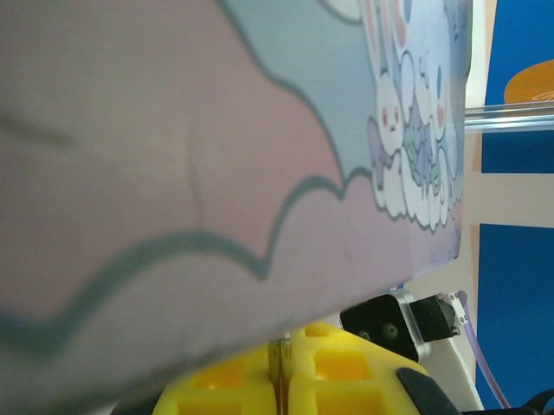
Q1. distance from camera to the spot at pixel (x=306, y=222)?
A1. Estimated at 7.2 cm.

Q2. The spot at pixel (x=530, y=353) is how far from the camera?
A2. Looks like 53.4 cm.

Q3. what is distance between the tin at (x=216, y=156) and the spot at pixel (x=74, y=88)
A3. The distance is about 2.2 cm.

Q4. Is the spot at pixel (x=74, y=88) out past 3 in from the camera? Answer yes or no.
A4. no

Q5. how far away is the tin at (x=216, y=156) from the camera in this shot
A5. Depth: 5.6 cm.

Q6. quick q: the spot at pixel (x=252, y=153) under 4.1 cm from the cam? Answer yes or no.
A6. no

